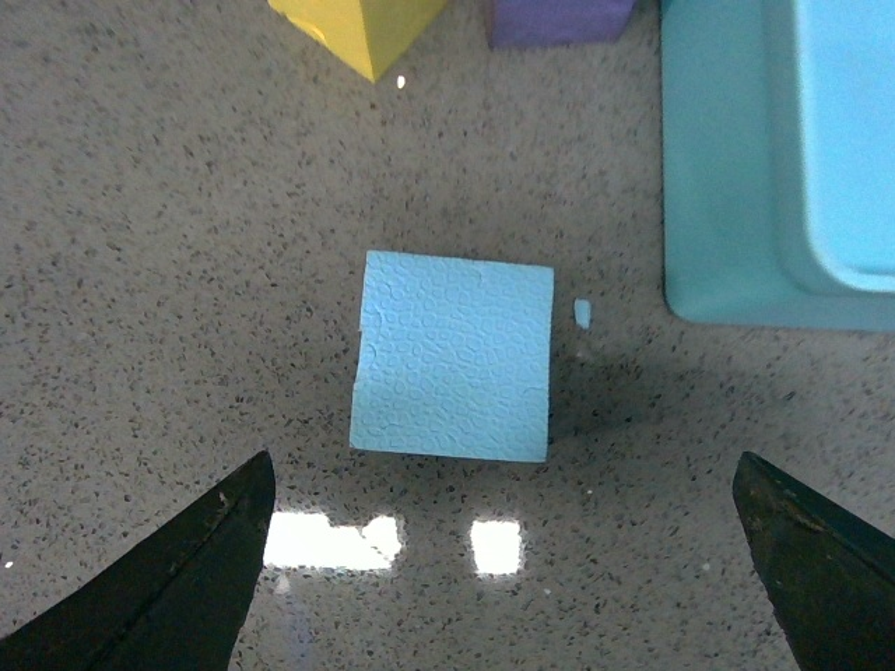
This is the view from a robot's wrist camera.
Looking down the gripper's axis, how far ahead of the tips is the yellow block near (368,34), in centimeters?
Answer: Roughly 16.3 cm.
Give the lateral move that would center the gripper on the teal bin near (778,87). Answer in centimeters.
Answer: Right 7.5 cm.
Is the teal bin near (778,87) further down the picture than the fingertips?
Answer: No.
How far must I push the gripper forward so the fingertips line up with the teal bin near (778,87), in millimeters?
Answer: Roughly 77 mm.
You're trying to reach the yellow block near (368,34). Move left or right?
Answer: Left.
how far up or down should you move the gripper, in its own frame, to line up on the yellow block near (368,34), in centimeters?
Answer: Up 6.6 cm.
